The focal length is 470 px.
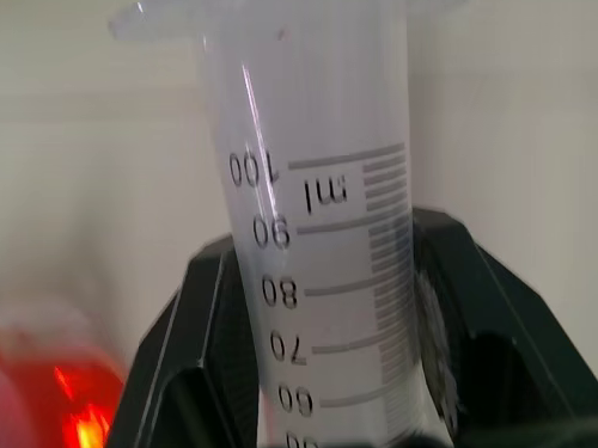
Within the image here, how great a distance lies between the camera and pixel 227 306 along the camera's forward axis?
0.07 metres

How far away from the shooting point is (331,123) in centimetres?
7.0

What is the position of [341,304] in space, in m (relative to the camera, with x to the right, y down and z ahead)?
(0.007, 0.013, 0.077)

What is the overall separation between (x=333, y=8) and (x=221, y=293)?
0.148 ft

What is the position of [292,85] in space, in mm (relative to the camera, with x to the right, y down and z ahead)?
(-1, -20, 69)

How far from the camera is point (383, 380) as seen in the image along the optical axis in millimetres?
82

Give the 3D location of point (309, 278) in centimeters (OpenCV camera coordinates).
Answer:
(0.2, 0.9, 7.6)

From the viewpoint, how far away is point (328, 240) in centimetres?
7.4

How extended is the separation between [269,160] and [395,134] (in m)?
0.02

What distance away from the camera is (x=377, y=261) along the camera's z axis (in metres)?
0.08

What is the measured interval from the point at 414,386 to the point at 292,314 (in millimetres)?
27

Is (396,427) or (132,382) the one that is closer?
(132,382)

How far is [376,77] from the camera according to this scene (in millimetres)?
72

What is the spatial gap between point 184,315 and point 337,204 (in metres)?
0.03

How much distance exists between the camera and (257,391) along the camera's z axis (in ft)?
0.26

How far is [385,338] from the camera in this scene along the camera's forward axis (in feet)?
0.27

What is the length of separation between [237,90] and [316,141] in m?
0.01

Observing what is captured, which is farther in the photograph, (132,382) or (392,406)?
(392,406)

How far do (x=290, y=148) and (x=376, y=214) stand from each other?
17mm

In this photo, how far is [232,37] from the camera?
6.9cm
